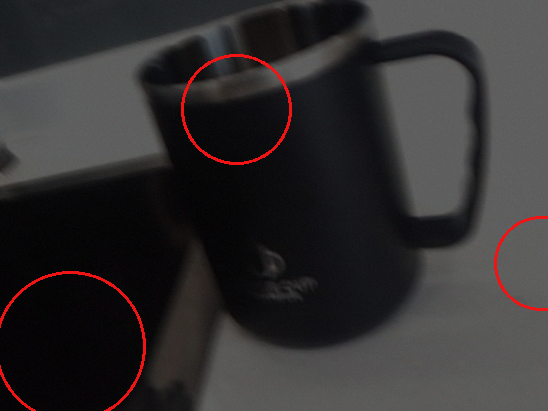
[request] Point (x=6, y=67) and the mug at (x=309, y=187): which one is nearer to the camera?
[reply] mug at (x=309, y=187)
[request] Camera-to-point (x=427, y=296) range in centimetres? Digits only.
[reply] 25.2
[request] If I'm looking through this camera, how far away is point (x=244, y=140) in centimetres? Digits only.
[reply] 19.9
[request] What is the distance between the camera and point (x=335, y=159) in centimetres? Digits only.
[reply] 20.6
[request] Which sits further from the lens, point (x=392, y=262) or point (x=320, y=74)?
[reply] point (x=392, y=262)
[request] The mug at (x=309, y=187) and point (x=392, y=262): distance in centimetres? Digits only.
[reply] 4.8
